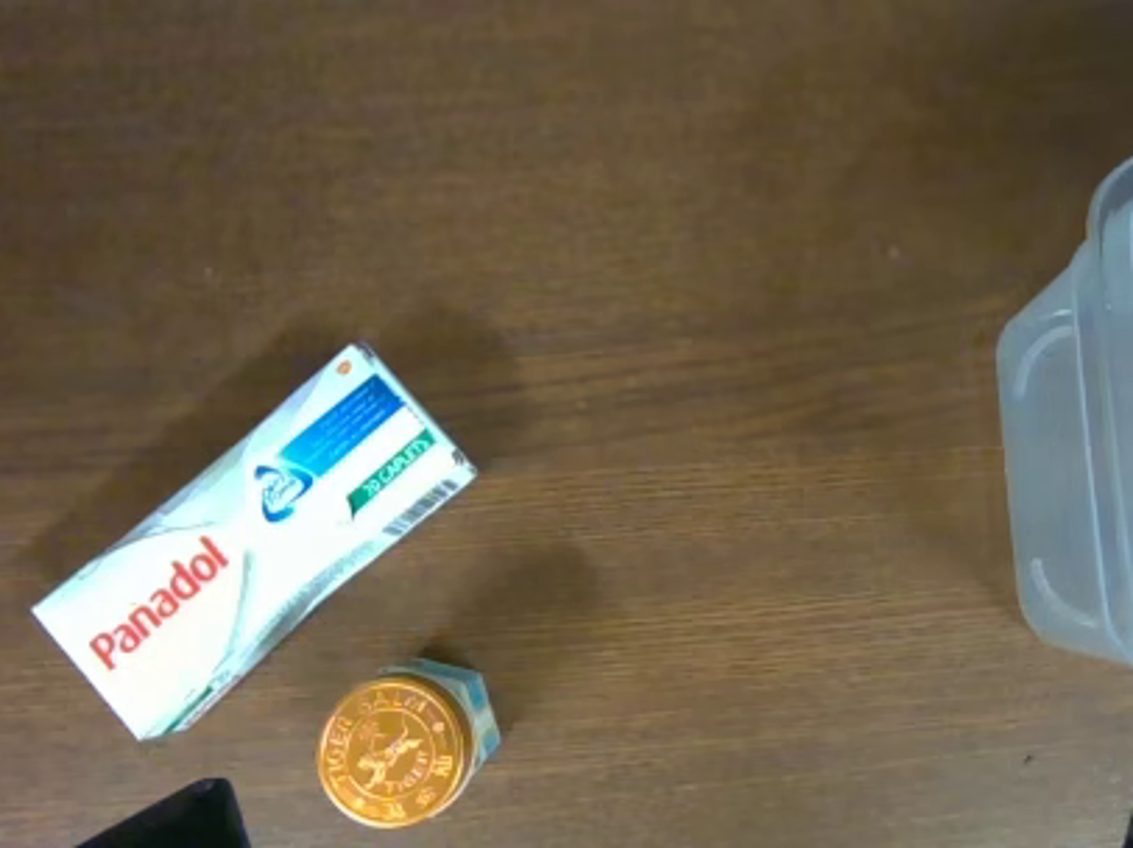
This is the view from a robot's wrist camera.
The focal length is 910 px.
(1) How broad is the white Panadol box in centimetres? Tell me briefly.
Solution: Probably around 4.8 cm.
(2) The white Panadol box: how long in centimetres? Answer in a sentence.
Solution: I'd guess 12.0 cm.
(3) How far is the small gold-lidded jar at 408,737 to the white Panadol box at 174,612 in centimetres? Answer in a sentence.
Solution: My estimate is 8.1 cm.
